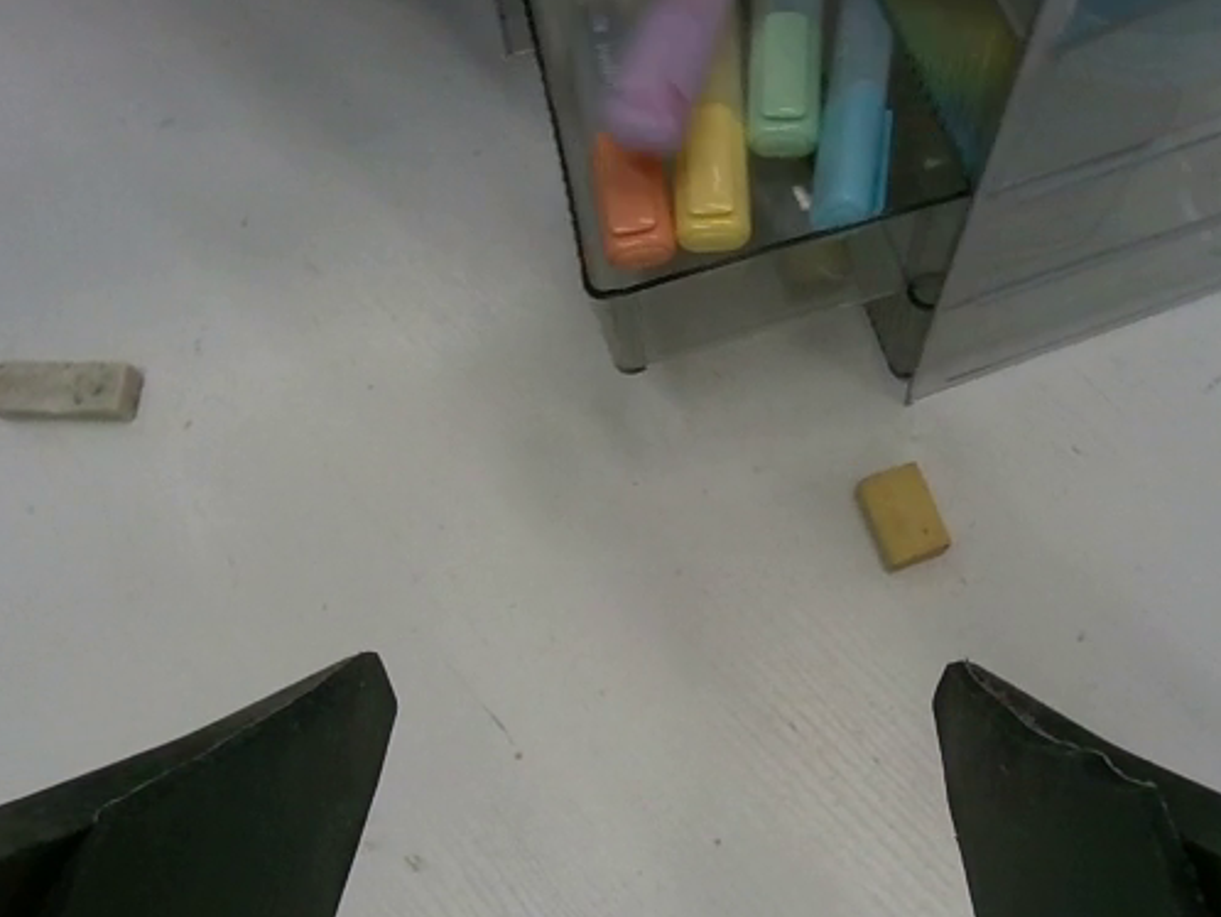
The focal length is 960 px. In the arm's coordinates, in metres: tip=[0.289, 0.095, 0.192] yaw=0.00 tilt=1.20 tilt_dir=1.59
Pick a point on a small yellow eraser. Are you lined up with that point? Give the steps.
Small yellow eraser: pixel (910, 533)
Where the gripper would land, going straight down: (704, 794)
Gap right in the image ≈ 0.070 m
Gap up in the image ≈ 0.086 m
Image right, in the arm's axes = (cos(yaw), sin(yaw)) = (cos(0.00), sin(0.00)) = (1.000, 0.000)
Image up, in the arm's axes = (-sin(yaw), cos(yaw)) = (0.000, 1.000)
Move = gap right × image right + gap up × image up = 0.070 × (1.000, 0.000) + 0.086 × (0.000, 1.000) = (0.070, 0.086) m
Target = tip + move = (0.289, 0.095) + (0.070, 0.086) = (0.359, 0.181) m
Length of the move = √(0.070² + 0.086²) = 0.111 m
Lined up (within 0.02 m)? 0.111 ≥ 0.02, so no
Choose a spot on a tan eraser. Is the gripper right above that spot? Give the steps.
Tan eraser: pixel (28, 391)
Where the gripper would land, going straight down: (704, 794)
Gap right in the image ≈ -0.259 m
Gap up in the image ≈ 0.146 m
Image right, in the arm's axes = (cos(yaw), sin(yaw)) = (cos(0.00), sin(0.00)) = (1.000, 0.000)
Image up, in the arm's axes = (-sin(yaw), cos(yaw)) = (0.000, 1.000)
Move = gap right × image right + gap up × image up = -0.259 × (1.000, 0.000) + 0.146 × (0.000, 1.000) = (-0.259, 0.146) m
Target = tip + move = (0.289, 0.095) + (-0.259, 0.146) = (0.030, 0.241) m
Length of the move = √((-0.259)² + 0.146²) = 0.297 m
Lined up (within 0.02 m)? 0.297 ≥ 0.02, so no
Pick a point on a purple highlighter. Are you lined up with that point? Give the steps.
Purple highlighter: pixel (660, 79)
Where the gripper would land, going straight down: (704, 794)
Gap right in the image ≈ -0.011 m
Gap up in the image ≈ 0.196 m
Image right, in the arm's axes = (cos(yaw), sin(yaw)) = (cos(0.00), sin(0.00)) = (1.000, 0.000)
Image up, in the arm's axes = (-sin(yaw), cos(yaw)) = (0.000, 1.000)
Move = gap right × image right + gap up × image up = -0.011 × (1.000, 0.000) + 0.196 × (0.000, 1.000) = (-0.011, 0.196) m
Target = tip + move = (0.289, 0.095) + (-0.011, 0.196) = (0.278, 0.291) m
Length of the move = √((-0.011)² + 0.196²) = 0.196 m
Lined up (within 0.02 m)? 0.196 ≥ 0.02, so no
